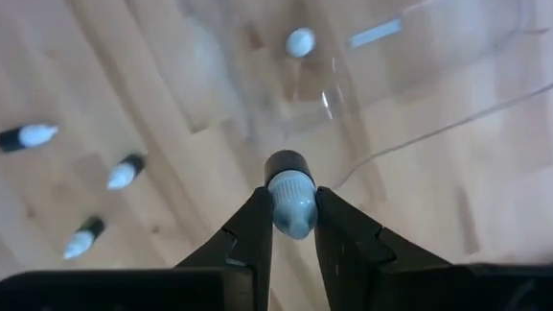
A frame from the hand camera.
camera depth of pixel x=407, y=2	25 cm.
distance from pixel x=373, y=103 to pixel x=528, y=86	14 cm.
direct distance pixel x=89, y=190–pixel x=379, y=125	28 cm.
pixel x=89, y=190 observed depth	29 cm.
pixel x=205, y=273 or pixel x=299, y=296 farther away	Pixel x=299, y=296.
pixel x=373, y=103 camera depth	28 cm.
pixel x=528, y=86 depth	28 cm.
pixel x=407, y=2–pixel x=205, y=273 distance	28 cm.
